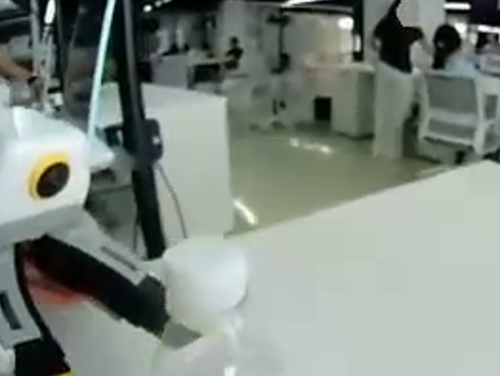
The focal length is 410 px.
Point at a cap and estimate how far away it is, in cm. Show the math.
Position in the image: (205, 268)
Edges: (165, 284), (247, 284)
Size in the image = 247 - 165 = 82 px
Physical size: about 3.0 cm
Depth = focal length * physical size / size in the image = 410 * 3.0 / 82 = 15.0 cm
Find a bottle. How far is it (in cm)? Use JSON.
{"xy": [218, 375], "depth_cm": 15.0}
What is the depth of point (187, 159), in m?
1.857
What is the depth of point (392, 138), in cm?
332.7
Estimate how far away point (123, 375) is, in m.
0.312
